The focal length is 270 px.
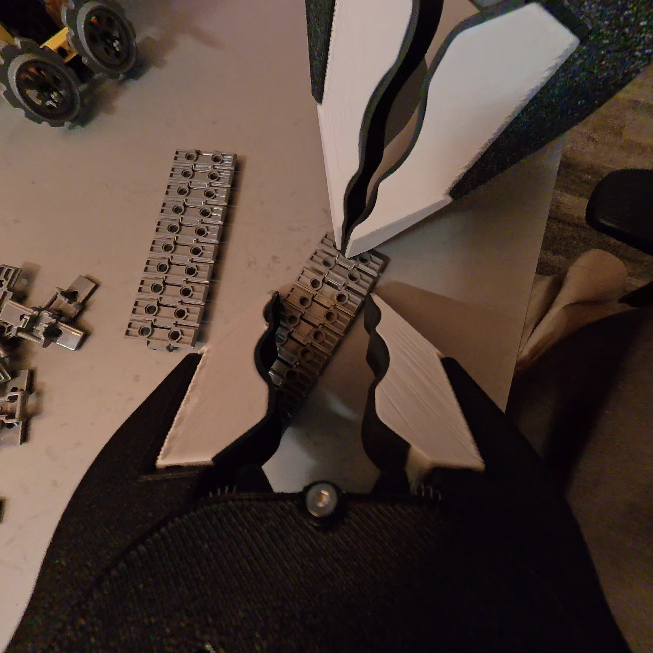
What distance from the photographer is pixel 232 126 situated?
0.179 m

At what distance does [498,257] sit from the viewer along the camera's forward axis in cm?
15.9

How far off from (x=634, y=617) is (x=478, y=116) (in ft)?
0.608

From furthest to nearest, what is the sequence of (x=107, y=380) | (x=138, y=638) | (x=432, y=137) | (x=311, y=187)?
1. (x=311, y=187)
2. (x=107, y=380)
3. (x=432, y=137)
4. (x=138, y=638)

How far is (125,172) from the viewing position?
17.3cm

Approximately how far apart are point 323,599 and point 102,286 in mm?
184

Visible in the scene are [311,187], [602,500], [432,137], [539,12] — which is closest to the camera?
[539,12]

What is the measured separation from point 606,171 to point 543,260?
1.491 feet

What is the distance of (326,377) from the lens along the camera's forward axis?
14.6 cm

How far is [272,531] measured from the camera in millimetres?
48

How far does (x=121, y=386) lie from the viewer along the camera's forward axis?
0.145 metres

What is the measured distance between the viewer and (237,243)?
16.2 centimetres

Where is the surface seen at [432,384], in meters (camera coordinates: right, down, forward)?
(0.032, 0.018, 0.083)

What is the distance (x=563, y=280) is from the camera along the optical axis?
0.253m

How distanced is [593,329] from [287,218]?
9.34 inches

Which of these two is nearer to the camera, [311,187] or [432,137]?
[432,137]

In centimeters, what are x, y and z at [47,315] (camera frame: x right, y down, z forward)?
(-14.6, -0.6, 14.3)

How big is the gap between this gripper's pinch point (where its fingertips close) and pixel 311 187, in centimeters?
7.5

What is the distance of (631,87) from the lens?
1085mm

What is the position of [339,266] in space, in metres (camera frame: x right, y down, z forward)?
(0.007, -0.034, 0.155)

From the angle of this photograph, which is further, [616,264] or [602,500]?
[616,264]

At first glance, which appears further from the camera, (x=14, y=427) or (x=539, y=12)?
(x=14, y=427)

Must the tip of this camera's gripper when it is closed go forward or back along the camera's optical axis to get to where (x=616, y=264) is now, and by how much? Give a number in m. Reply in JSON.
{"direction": "forward", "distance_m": 0.086}

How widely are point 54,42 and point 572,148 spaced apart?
4.852ft

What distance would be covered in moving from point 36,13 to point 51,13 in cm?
4.4

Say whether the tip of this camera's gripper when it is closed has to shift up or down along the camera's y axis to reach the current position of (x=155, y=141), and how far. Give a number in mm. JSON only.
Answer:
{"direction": "up", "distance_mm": 105}

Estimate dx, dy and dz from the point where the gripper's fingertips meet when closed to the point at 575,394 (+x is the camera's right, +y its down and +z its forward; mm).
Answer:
(147, 55, 10)
